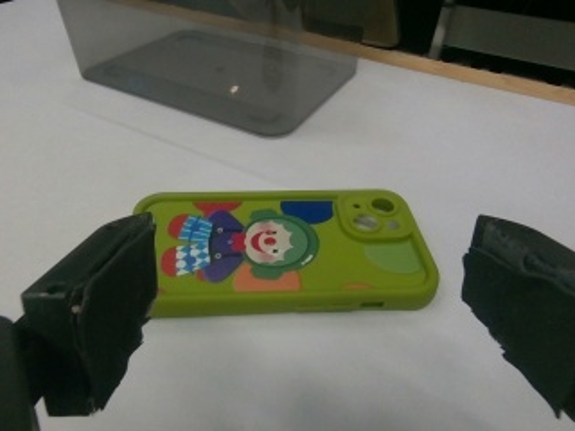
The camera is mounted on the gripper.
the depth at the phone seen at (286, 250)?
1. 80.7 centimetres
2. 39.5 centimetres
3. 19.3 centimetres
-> 3
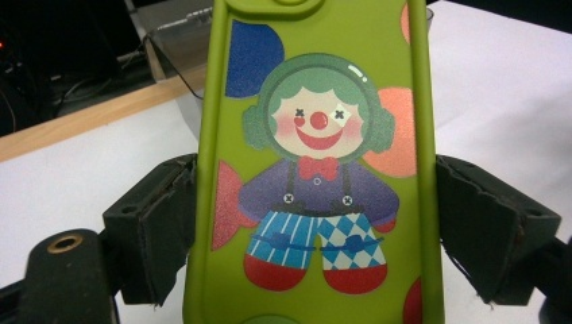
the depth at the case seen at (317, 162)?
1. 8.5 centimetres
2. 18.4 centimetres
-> 1
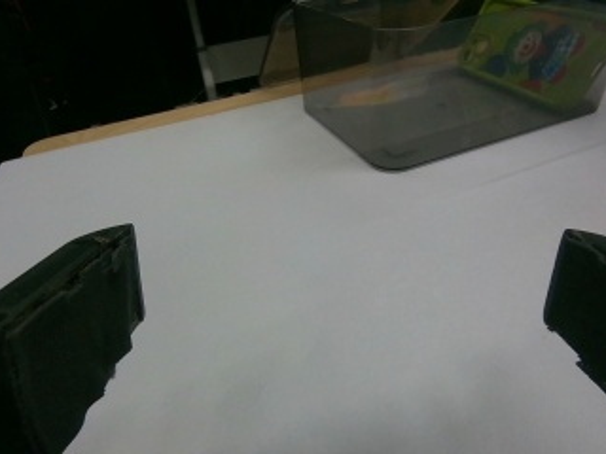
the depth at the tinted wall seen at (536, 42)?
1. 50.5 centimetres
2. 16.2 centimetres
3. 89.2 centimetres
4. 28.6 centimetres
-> 4
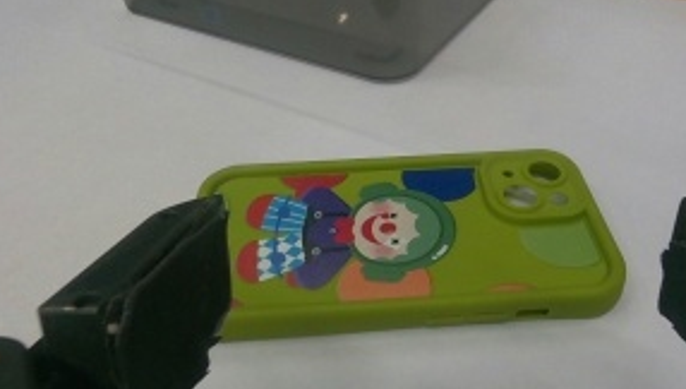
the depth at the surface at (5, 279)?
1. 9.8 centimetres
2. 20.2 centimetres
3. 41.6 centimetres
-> 2
